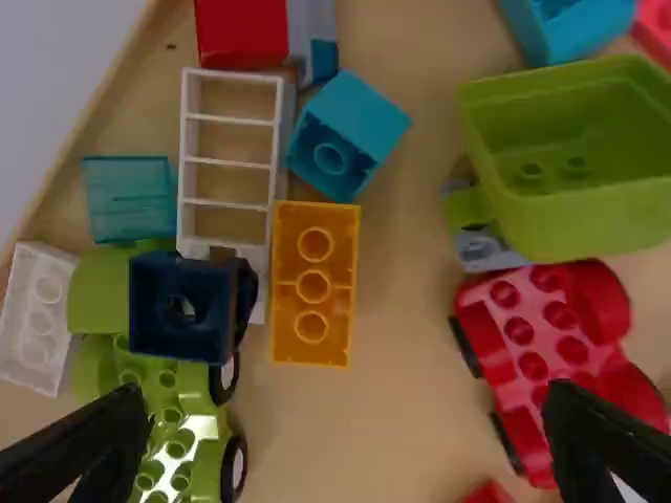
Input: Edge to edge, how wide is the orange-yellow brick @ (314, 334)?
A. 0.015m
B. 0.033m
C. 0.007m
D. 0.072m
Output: B
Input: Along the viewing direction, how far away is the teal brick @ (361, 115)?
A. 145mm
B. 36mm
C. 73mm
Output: A
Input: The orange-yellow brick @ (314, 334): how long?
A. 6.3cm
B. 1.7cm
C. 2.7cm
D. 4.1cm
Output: A
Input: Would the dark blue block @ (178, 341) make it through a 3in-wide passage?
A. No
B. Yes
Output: B
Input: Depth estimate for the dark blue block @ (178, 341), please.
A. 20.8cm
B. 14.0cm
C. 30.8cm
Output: B
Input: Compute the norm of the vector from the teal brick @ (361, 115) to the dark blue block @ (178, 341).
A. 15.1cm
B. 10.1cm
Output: B
